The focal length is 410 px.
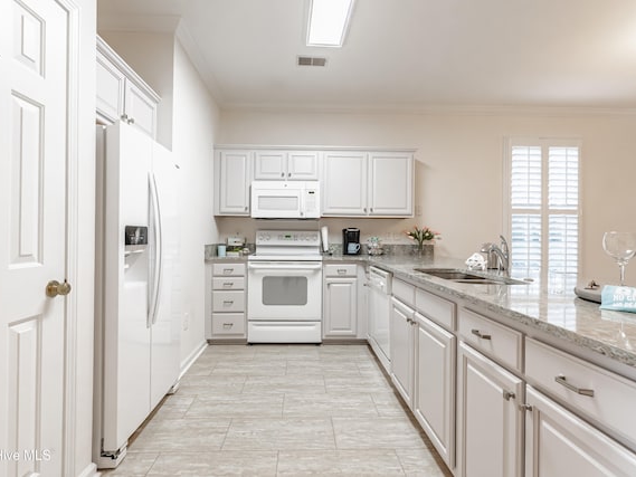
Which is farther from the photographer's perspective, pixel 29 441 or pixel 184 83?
pixel 184 83

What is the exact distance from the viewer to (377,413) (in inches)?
102

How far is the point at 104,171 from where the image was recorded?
190 centimetres

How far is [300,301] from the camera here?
4188mm

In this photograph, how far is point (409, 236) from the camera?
494 cm

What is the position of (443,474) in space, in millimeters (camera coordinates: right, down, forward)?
(588, 1111, 1934)

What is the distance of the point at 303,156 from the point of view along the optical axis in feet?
14.9

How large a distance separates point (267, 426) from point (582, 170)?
4850 mm

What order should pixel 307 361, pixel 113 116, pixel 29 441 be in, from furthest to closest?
pixel 307 361 → pixel 113 116 → pixel 29 441

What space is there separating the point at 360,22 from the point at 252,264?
2385 millimetres

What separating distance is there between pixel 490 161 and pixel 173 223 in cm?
397

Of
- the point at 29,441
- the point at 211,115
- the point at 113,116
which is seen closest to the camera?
the point at 29,441

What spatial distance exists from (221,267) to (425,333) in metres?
2.54

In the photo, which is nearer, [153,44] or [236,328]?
[153,44]

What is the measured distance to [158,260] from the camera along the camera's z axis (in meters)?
2.29

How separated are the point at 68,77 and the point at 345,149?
3.26 metres

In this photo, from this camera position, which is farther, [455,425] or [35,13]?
[455,425]

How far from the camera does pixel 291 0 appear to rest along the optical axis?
2.75m

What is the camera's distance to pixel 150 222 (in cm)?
225

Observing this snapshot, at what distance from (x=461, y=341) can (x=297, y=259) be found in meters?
2.63

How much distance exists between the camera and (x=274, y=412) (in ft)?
8.43

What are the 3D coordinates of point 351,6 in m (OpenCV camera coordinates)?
(0.22, -1.55, 2.72)

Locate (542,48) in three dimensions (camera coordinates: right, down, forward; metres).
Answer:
(1.87, -1.59, 3.45)
